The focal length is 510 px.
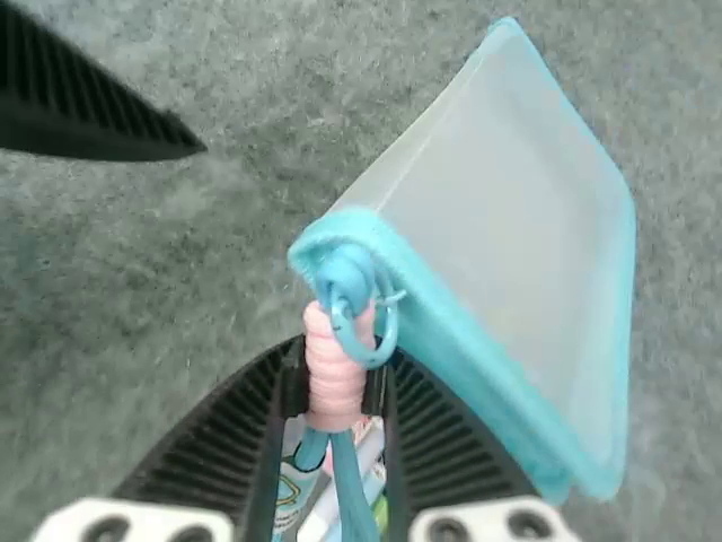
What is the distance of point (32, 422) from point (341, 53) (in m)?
0.231

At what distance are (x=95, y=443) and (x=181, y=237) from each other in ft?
0.322

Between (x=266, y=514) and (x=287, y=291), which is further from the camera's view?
(x=287, y=291)

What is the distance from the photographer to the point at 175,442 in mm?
90

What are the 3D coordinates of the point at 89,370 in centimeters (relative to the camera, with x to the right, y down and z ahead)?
(-12.5, 4.4, 22.7)

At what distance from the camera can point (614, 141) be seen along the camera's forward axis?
1.045ft

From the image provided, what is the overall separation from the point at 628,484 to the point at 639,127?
0.216 m

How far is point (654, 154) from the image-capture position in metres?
0.326

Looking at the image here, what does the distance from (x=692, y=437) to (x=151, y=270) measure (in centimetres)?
31.7

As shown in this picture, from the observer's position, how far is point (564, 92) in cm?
31.2

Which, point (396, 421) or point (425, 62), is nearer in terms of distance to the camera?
point (396, 421)

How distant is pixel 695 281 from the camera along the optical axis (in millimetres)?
322

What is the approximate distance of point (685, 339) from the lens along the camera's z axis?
0.313 meters

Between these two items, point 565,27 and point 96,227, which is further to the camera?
point 565,27

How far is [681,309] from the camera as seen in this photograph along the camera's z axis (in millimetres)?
316

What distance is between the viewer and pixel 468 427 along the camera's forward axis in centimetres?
9.8

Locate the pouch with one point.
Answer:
(508, 247)

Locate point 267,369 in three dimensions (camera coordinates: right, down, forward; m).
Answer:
(-0.024, 0.022, 0.115)
